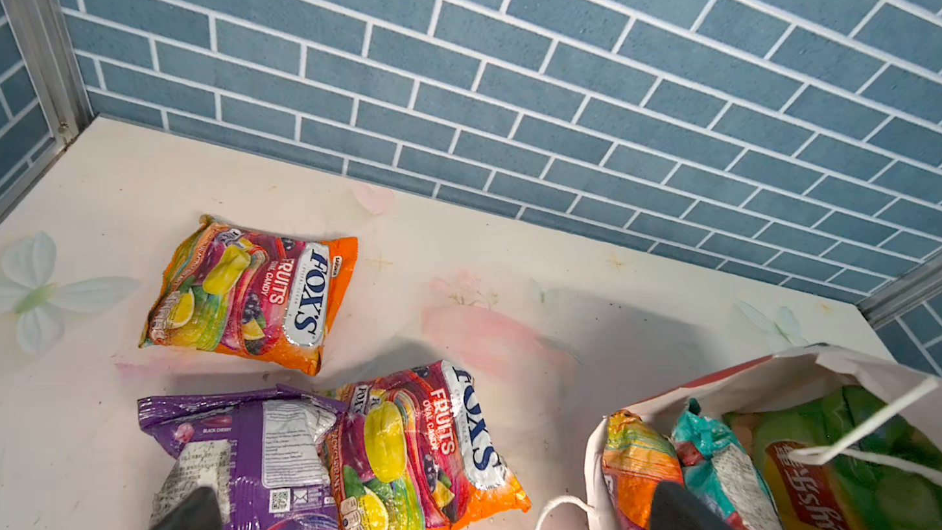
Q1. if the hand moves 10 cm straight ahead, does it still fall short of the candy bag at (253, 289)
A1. yes

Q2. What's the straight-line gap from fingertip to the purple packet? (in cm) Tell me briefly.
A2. 22.5 cm, roughly.

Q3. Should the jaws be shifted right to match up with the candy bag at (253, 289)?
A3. no

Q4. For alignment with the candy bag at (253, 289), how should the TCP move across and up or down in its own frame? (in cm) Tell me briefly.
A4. You'd move 14.6 cm left and 10.2 cm down.

